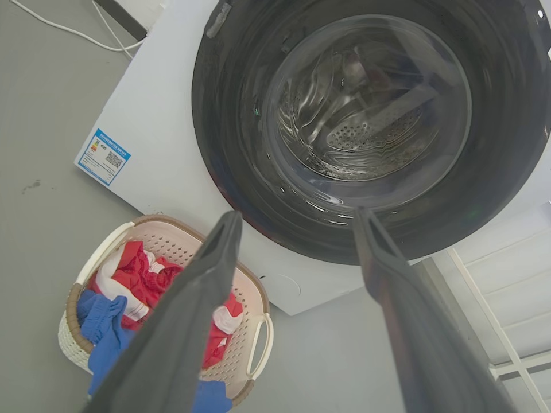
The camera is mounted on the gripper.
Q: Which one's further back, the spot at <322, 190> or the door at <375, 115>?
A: The spot at <322, 190>.
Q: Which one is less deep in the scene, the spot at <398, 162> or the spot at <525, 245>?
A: The spot at <398, 162>.
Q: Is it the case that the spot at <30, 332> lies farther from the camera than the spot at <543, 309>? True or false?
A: False.
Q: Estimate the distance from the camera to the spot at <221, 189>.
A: 49.2 cm.
